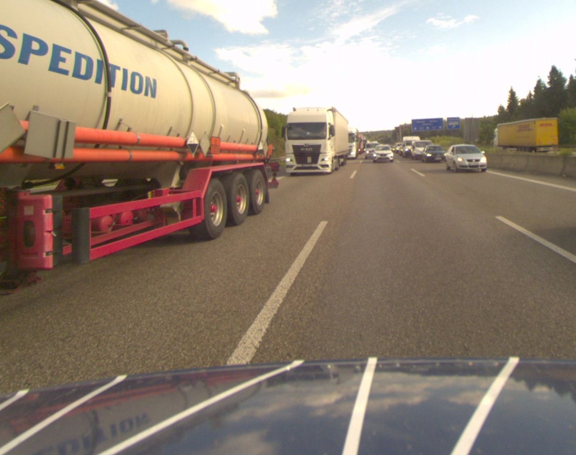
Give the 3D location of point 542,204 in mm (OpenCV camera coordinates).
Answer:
(6469, -488, 9691)

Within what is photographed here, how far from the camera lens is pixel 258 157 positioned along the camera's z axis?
10230 mm

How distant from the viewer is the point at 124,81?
538 centimetres

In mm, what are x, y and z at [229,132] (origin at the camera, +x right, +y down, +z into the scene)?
(-1126, -1942, 8700)

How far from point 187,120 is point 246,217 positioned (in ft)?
10.4

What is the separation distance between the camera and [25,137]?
422 cm

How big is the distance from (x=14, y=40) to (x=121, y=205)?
14.9ft

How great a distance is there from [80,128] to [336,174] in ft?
64.9

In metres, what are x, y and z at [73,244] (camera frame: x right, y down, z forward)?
(-1.90, 0.11, 4.45)

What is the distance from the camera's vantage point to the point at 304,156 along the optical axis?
22.8m

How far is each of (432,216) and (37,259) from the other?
7216 millimetres

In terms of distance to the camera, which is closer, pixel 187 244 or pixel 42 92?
pixel 42 92

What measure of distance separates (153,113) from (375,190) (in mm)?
10449

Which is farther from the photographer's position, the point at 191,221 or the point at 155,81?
the point at 191,221

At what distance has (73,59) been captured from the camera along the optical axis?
4.61 m

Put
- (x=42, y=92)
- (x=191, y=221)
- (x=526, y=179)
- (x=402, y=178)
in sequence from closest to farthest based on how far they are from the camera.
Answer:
1. (x=42, y=92)
2. (x=191, y=221)
3. (x=526, y=179)
4. (x=402, y=178)

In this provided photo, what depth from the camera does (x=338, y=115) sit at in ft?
83.1

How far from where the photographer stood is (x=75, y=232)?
4362 mm

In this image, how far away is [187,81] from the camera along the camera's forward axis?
745 centimetres

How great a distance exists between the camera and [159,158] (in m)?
5.89

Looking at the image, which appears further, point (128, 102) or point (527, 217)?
point (527, 217)

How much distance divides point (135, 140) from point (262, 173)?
193 inches

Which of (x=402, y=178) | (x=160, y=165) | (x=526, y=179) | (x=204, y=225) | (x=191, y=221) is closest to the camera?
(x=160, y=165)
